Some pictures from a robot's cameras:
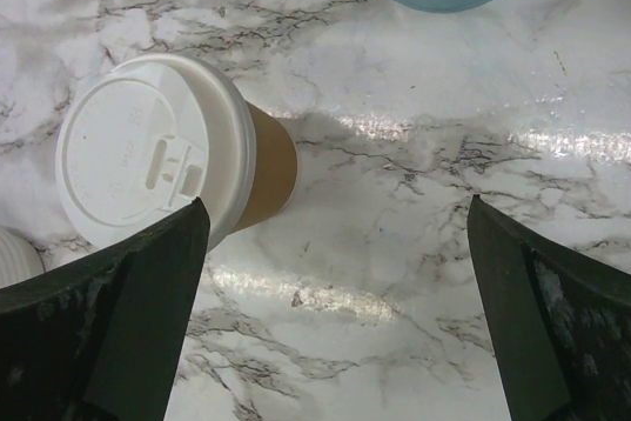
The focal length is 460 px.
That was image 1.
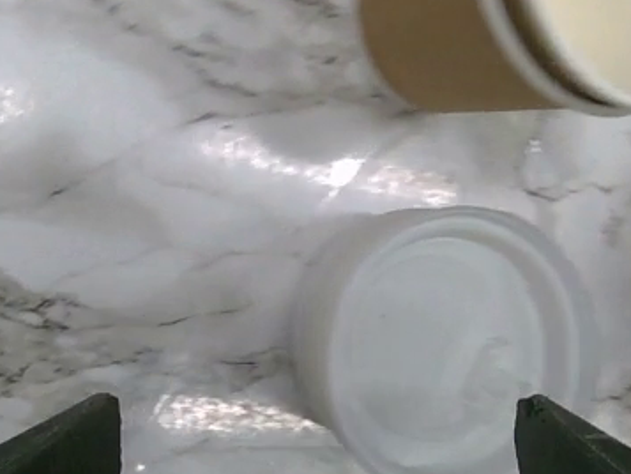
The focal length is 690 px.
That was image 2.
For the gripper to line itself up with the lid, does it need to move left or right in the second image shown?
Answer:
right
